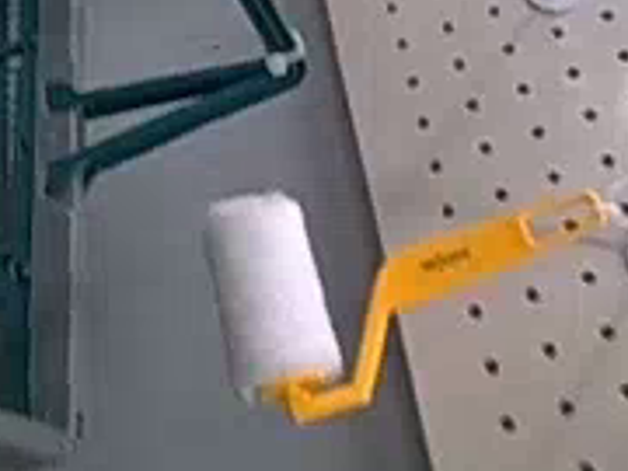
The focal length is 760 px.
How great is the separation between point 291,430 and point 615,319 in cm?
18.5

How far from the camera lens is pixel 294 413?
0.916 ft

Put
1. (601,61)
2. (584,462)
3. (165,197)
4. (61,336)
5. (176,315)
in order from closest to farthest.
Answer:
1. (61,336)
2. (584,462)
3. (601,61)
4. (176,315)
5. (165,197)

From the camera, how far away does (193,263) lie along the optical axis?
1.585ft

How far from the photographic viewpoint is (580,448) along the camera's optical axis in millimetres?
328

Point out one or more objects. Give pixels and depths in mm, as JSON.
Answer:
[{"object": "white paint roller", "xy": [266, 298], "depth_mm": 290}]

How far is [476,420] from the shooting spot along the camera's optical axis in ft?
1.145

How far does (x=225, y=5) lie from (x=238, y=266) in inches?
12.31

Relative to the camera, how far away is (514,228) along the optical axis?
29.0 cm

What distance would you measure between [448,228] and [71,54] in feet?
0.666

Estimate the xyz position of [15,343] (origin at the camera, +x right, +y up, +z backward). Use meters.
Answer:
(-0.116, -0.043, -0.310)

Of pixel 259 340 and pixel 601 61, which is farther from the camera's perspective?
pixel 601 61

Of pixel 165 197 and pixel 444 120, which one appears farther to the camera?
pixel 165 197

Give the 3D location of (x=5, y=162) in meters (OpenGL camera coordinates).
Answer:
(-0.138, 0.033, -0.359)

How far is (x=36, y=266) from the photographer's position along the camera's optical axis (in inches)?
12.73

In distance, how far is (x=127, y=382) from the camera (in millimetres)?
468

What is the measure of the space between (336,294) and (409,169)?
85 millimetres

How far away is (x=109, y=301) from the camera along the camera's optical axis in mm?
494
